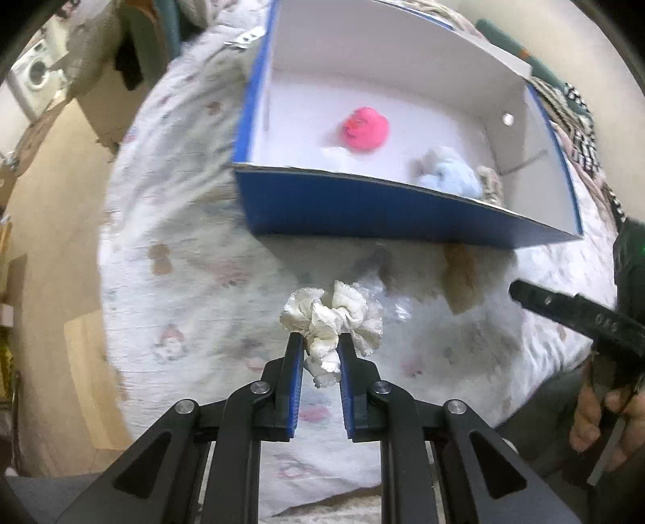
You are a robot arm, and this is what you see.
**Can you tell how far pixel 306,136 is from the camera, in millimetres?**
223 millimetres

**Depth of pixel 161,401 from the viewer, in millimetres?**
145 millimetres

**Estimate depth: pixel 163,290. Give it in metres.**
0.172 metres

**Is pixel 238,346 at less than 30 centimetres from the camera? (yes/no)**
Yes

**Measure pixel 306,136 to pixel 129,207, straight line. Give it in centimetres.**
19.5 centimetres

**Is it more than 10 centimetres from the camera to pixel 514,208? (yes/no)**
Yes

